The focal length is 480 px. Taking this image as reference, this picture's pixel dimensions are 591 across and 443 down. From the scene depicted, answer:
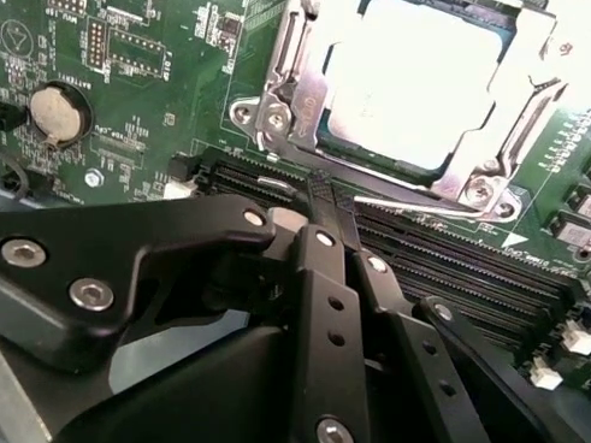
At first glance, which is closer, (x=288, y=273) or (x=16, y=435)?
(x=16, y=435)

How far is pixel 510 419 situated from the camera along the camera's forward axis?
93 mm

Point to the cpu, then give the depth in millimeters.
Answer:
(413,78), 140 millimeters

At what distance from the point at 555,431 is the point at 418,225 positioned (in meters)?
0.091

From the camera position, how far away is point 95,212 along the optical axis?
8.7 cm

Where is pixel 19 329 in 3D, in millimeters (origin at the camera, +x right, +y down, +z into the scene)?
(-39, 15, 66)

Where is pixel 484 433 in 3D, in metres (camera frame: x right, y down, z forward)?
(0.030, 0.034, 0.075)

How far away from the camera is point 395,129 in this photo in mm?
148

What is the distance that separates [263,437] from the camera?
6.5 cm

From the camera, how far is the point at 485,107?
14.2 cm

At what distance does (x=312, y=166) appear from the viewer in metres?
0.166

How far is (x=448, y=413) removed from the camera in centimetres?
7.5

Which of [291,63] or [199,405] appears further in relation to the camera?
[291,63]

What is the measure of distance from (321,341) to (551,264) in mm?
124

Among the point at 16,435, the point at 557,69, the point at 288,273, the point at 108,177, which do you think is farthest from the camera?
the point at 108,177

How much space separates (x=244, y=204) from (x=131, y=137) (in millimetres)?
83

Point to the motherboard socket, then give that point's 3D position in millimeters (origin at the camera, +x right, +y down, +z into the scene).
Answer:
[299, 86], at (1, -42, 149)

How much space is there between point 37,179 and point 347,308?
153 millimetres

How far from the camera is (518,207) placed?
0.525 feet
